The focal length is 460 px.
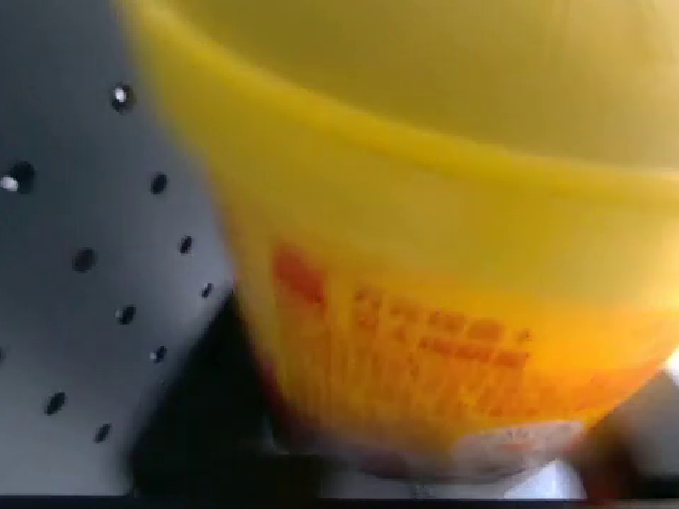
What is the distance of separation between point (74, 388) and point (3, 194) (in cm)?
5.6

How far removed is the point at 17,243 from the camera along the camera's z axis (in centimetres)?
9.5

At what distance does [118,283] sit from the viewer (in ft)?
0.408

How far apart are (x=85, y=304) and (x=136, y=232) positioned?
22mm

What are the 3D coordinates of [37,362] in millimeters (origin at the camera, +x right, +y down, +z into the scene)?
(-69, 25, 109)

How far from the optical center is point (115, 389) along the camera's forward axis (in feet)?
0.448

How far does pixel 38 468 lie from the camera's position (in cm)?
11.9

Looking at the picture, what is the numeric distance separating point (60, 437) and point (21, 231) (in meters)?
0.060

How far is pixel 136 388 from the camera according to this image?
0.477ft

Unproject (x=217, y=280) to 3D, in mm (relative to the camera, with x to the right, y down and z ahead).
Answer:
(-43, 9, 168)

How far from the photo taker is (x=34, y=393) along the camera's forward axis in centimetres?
11.1

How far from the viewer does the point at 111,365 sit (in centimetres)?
13.2

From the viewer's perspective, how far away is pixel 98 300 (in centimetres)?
12.0

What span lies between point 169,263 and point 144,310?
1.5cm

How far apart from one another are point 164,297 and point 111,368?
0.081ft

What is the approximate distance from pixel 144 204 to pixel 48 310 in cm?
3.4

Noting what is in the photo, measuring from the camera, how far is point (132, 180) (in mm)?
117

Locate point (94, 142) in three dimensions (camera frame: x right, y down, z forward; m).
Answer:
(-0.053, -0.024, 0.104)
